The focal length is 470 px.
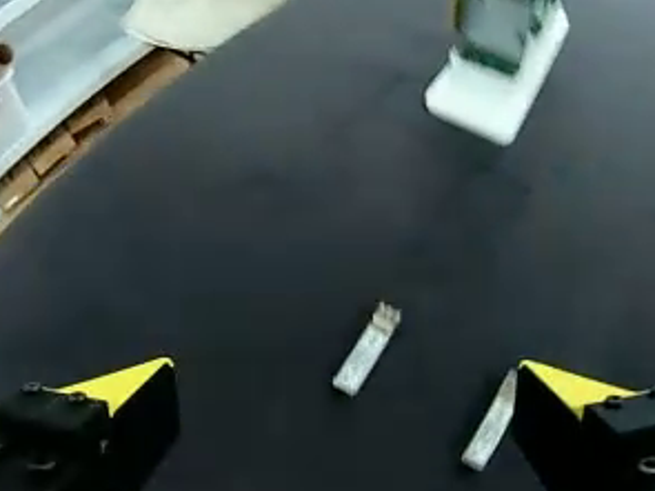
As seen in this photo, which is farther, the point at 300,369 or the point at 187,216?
the point at 187,216

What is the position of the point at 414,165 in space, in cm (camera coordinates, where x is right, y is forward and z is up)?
(6.5, 34.5, 6.0)

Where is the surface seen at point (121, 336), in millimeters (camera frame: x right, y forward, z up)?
(-135, 284, -62)

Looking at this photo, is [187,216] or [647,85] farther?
[647,85]

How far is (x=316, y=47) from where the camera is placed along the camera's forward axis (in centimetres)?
43.1

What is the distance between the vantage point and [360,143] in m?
0.360

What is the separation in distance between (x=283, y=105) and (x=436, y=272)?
0.198 metres

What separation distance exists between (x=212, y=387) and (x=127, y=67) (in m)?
1.713

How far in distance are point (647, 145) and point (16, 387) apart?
539 mm

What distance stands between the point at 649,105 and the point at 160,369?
0.471 m

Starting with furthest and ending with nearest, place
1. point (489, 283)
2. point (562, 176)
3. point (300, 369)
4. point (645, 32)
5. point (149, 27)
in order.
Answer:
point (149, 27) → point (645, 32) → point (562, 176) → point (489, 283) → point (300, 369)

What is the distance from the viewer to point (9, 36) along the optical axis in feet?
4.449

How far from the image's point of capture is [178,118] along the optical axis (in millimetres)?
389

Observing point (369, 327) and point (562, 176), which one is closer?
point (369, 327)

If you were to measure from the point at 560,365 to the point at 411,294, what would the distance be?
10.5cm

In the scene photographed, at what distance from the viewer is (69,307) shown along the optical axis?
0.969 feet

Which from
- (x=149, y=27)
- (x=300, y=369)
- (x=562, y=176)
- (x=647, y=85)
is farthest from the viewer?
(x=149, y=27)

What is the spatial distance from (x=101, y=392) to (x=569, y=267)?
0.963 feet

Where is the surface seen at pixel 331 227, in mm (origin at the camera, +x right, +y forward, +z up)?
(3, 320, 12)

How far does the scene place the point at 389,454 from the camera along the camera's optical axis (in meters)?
0.239

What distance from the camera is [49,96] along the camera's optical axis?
53.32 inches

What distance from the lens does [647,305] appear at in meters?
0.267

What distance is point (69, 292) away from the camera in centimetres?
30.2
